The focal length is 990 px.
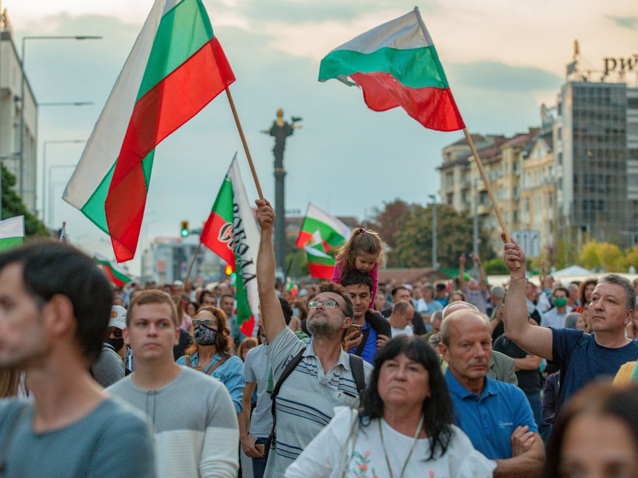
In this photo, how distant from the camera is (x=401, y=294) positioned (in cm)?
1377

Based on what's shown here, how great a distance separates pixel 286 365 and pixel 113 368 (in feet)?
3.67

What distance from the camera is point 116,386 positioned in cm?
446

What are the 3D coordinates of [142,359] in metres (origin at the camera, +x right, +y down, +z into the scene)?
(-0.78, 0.53, 4.34)

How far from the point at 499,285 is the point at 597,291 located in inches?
399

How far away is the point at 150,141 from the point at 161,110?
26cm

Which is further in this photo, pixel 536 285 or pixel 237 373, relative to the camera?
pixel 536 285

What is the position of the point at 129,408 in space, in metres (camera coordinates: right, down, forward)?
(-0.53, 0.48, 2.78)

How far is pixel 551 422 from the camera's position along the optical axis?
6964 mm

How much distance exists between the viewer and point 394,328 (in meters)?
11.9

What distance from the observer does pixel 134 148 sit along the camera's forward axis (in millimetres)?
7278

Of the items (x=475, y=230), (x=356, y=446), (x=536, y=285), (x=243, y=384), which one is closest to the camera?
(x=356, y=446)

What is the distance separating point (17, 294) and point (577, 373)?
380 centimetres

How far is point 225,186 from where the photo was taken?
13447 mm

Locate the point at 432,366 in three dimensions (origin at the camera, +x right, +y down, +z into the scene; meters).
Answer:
(0.49, 0.55, 4.27)

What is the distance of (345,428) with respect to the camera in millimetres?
4072

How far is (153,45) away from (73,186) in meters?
1.28

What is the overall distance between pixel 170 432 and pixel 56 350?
1.55 metres

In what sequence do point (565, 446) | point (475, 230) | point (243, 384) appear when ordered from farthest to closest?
point (475, 230) > point (243, 384) > point (565, 446)

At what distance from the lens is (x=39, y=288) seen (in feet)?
8.96

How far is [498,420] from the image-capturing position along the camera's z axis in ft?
15.2

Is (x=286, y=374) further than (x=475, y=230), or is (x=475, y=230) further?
(x=475, y=230)

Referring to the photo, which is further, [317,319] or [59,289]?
[317,319]
